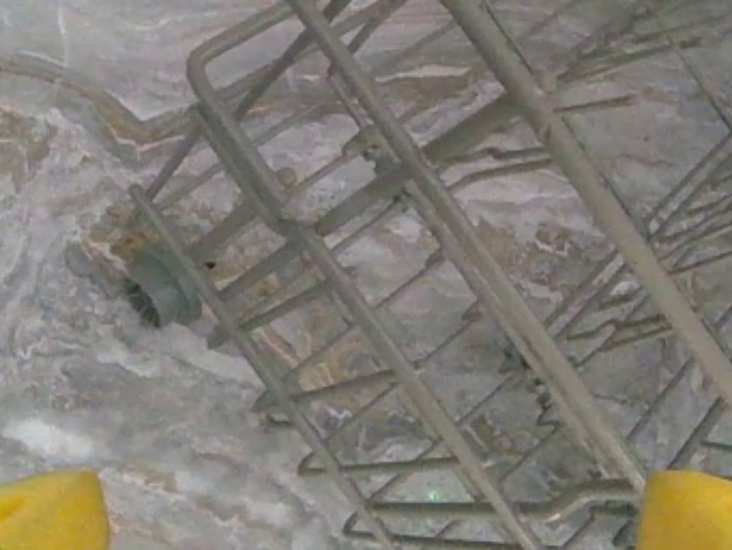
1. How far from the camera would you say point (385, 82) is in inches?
17.1 inches
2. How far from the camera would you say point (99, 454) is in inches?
13.1 inches
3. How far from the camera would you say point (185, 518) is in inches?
13.4 inches
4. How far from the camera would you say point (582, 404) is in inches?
7.0 inches
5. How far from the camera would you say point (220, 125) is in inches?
8.1 inches
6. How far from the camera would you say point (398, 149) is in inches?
6.8 inches
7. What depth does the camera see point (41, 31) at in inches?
14.1 inches
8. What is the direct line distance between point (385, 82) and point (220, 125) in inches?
9.6 inches
